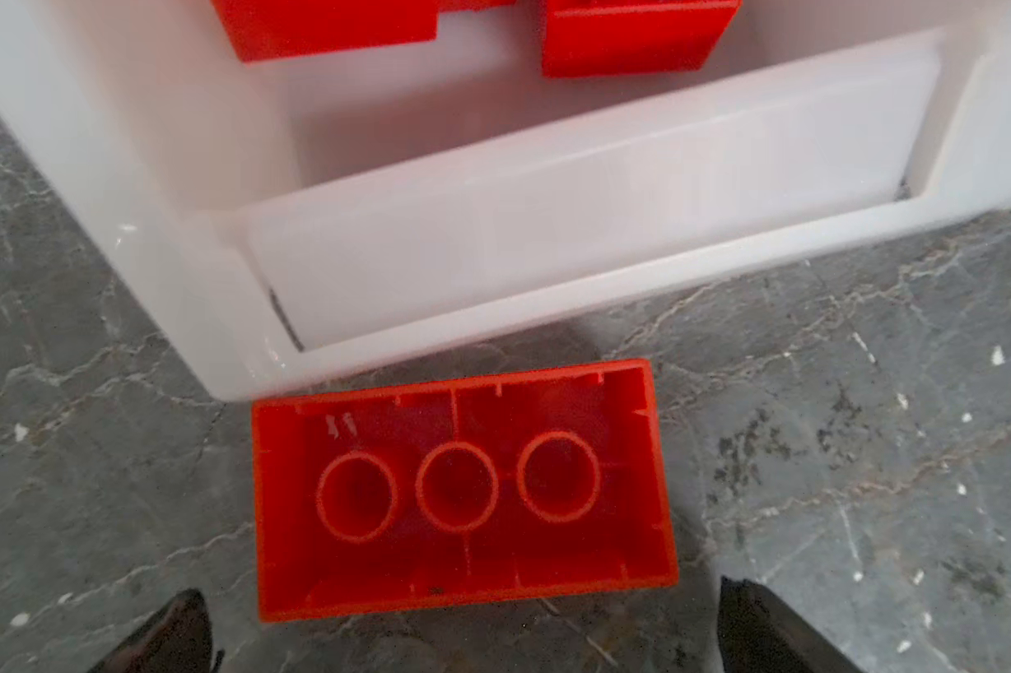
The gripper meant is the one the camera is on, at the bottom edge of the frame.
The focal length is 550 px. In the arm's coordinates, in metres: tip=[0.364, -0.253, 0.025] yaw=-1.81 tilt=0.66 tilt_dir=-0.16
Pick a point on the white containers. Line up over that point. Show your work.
White containers: pixel (623, 206)
Spot straight below the gripper: (471, 615)
Error right in the image ≈ 0.022 m
Error up in the image ≈ 0.059 m
Image right, in the arm's axes = (cos(yaw), sin(yaw)) = (cos(-1.81), sin(-1.81)) = (-0.237, -0.972)
Image up, in the arm's axes = (-sin(yaw), cos(yaw)) = (0.972, -0.237)
Move = error right × image right + error up × image up = 0.022 × (-0.237, -0.972) + 0.059 × (0.972, -0.237) = (0.052, -0.035) m
Goal = tip + move = (0.364, -0.253) + (0.052, -0.035) = (0.416, -0.288) m
Distance to move = √(0.052² + (-0.035)²) = 0.063 m
Already lined up (within 0.02 m)? 0.063 ≥ 0.02, so no
